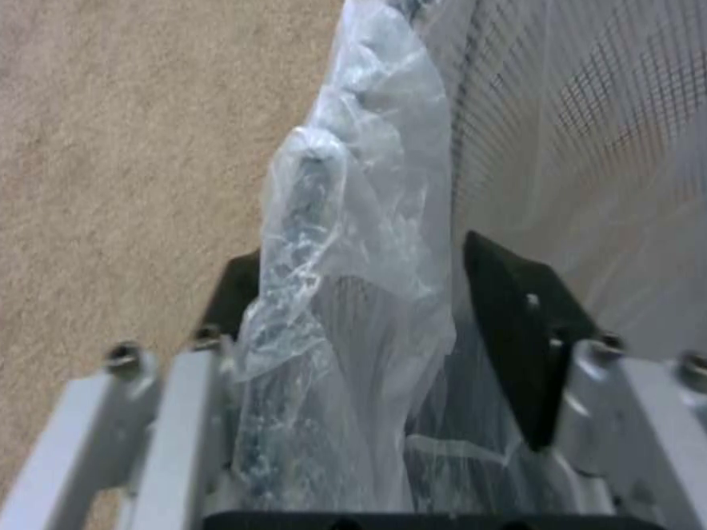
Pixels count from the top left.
Compute the depth of the spot at (64, 332) in camera coordinates. Measure in millimetres.
360

Tell me the distance from the viewpoint to the spot at (21, 26). Measure in millimetres.
492

Depth to the spot at (37, 227), please. Measure in millimetres.
398

Distance of the spot at (61, 159) relative to the spot at (5, 441)? Measure in millimetres.
217

Which is the more faraway one, the spot at (109, 225) or the spot at (193, 3)?
spot at (193, 3)

From where the camera sits, does the spot at (61, 159) lie nearer than the spot at (5, 441)? Yes or no?
no

